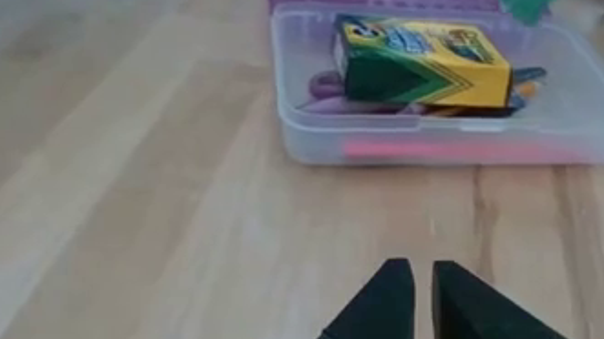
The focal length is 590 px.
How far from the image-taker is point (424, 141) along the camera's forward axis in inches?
12.42

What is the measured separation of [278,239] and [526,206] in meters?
0.138

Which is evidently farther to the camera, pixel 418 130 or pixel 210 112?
pixel 210 112

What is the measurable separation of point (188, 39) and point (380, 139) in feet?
0.591

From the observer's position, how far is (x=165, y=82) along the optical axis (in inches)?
14.97

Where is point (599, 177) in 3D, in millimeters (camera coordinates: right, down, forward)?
(179, 5, 337)

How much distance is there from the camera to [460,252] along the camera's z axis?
0.285m

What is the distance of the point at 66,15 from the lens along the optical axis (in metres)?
0.437

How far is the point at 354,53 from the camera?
33.6cm

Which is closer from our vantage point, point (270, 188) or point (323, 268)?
point (323, 268)

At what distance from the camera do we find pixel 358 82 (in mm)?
342

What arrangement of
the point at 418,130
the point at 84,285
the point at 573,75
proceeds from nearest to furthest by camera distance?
the point at 84,285 → the point at 418,130 → the point at 573,75

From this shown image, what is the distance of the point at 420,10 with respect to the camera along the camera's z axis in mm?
471

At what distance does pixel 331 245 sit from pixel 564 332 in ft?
0.376

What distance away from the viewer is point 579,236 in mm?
299

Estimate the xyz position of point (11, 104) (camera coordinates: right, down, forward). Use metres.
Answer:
(-0.161, -0.036, 0.353)

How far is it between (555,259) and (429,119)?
99mm

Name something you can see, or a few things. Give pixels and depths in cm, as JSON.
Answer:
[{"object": "translucent plastic case", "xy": [584, 143], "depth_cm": 32.6}, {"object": "glossy printed cardboard crayon box", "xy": [426, 61], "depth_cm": 33.6}]
